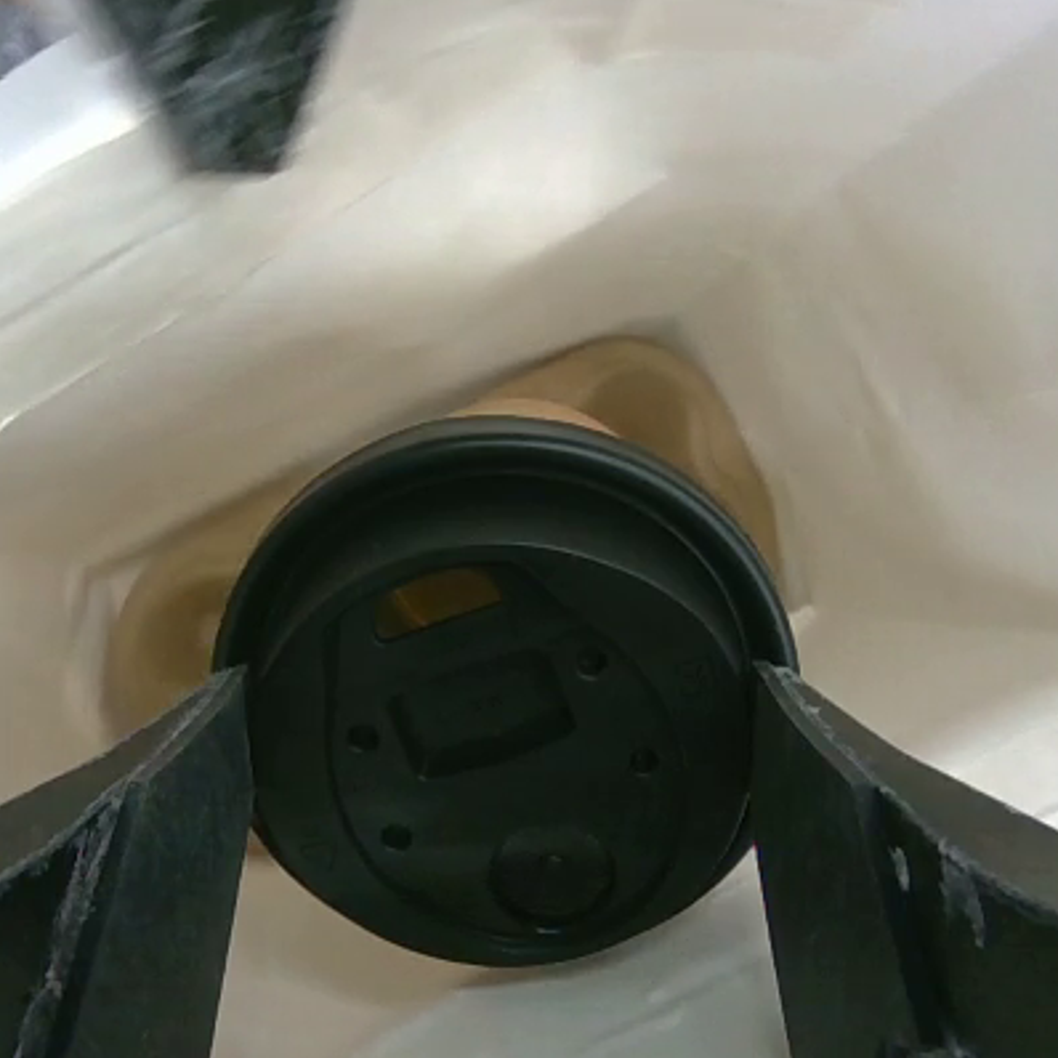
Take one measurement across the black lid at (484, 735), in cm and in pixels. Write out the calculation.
Physical size ~ 8.2 cm
Opposite edges: (431, 954), (560, 427)
Size in the image = sqrt((560 - 431)**2 + (954 - 427)**2) = 543 px
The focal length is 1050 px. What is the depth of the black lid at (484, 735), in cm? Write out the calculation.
Depth = focal length * physical size / size in the image = 1050 * 8.2 / 543 = 15.9 cm
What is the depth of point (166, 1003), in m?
0.106
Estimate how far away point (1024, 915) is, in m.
0.069
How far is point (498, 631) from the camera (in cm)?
14.0
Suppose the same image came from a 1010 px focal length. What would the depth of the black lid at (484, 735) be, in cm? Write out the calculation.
Depth = focal length * physical size / size in the image = 1010 * 8.2 / 543 = 15.3 cm
